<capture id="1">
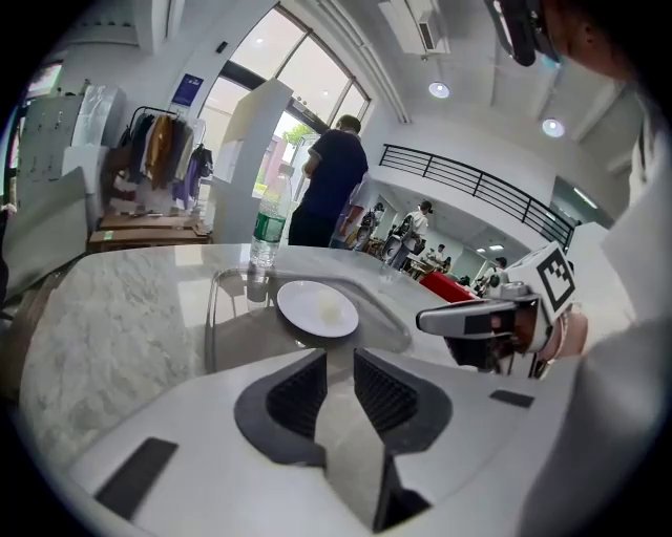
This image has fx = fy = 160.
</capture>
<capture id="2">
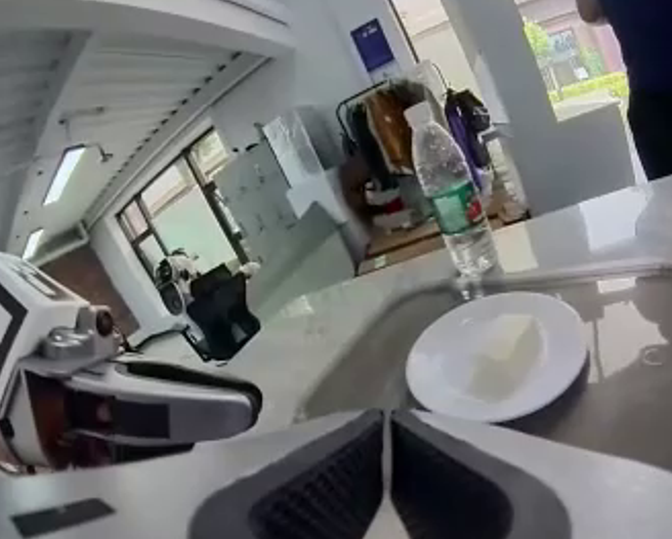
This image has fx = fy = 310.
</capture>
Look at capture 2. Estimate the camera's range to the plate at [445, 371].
I'd estimate 25.4 centimetres.
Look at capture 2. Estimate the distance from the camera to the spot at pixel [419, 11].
About 252.8 centimetres from the camera.
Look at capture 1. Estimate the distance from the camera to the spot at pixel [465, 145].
Maybe 305.1 centimetres.
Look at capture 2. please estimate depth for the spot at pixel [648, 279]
Depth: 20.1 centimetres.
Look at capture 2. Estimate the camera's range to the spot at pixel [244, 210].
I'd estimate 341.8 centimetres.
